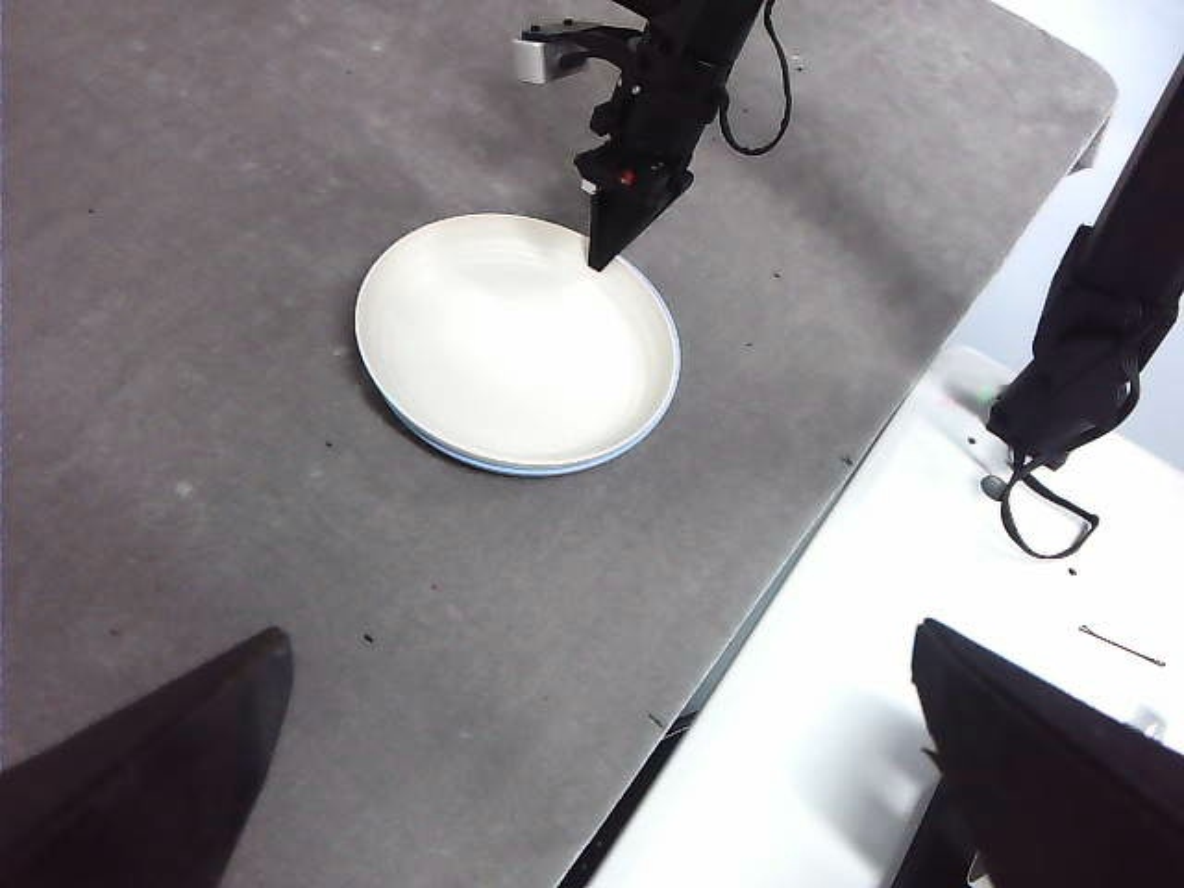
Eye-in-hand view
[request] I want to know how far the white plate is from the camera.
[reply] 54.7 cm
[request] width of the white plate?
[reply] 20.7 cm
